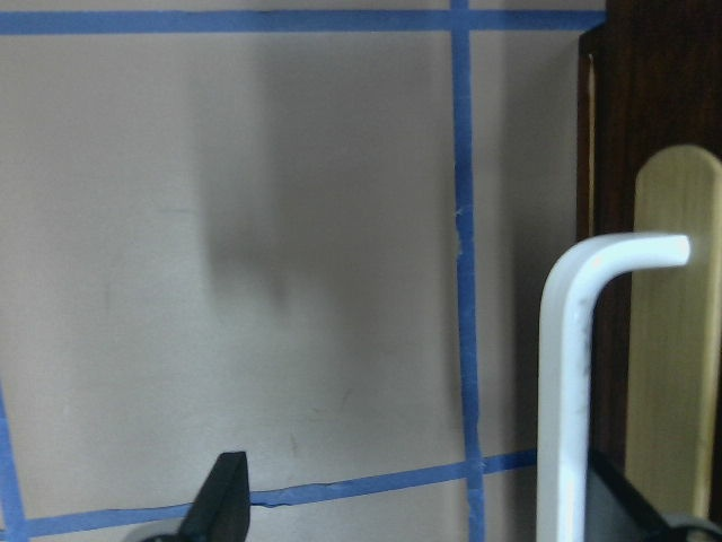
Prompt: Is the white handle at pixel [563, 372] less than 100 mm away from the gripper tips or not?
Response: Yes

